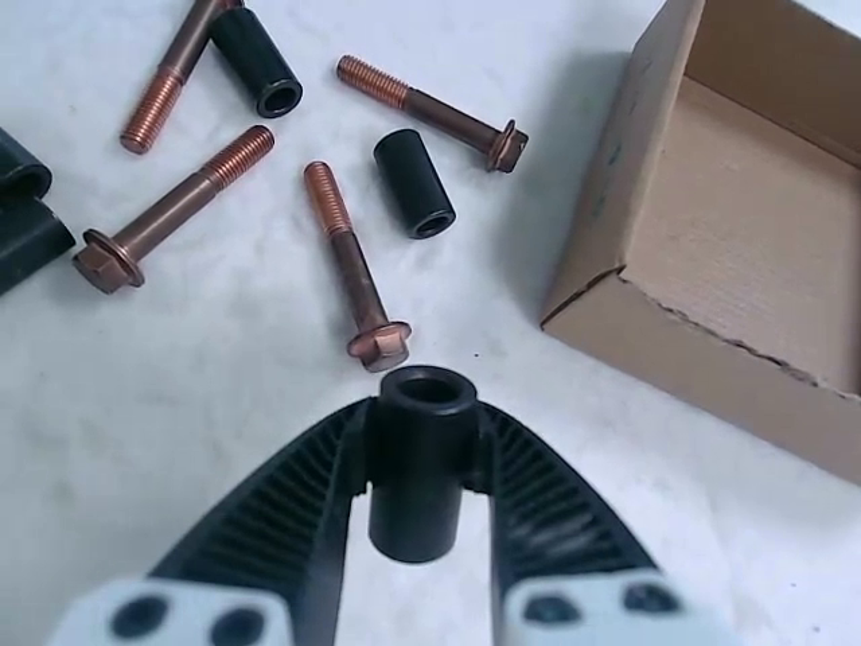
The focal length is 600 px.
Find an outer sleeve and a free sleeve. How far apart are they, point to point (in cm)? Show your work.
Outer sleeve: at (256, 62), depth ~ 20.2 cm
Free sleeve: at (416, 182), depth ~ 20.3 cm
Gap across the image ~ 6.6 cm
Depth gap = 20.3 - 20.2 = 0.1 cm
Distance = sqrt(gap across the image**2 + depth gap**2) = sqrt(6.6**2 + 0.1**2) = 6.6 cm
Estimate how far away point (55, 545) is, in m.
0.155
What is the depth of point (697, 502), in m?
0.206
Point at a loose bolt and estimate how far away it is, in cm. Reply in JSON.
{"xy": [351, 269], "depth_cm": 19.4}
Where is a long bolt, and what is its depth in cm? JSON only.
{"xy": [168, 209], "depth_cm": 18.3}
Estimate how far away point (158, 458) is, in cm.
16.8
